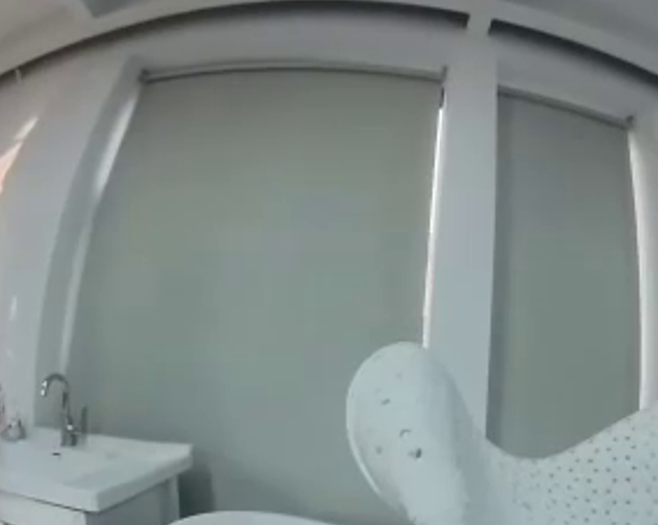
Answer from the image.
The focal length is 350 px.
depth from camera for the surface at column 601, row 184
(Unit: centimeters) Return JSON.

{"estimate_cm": 142.7}

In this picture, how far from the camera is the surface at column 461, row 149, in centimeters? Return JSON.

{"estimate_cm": 142.7}

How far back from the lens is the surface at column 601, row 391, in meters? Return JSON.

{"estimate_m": 1.099}

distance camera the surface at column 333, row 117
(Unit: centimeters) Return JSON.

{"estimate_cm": 166.3}

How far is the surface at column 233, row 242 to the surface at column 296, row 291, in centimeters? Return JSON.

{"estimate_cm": 33.9}

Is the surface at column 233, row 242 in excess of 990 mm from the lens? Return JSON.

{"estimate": true}

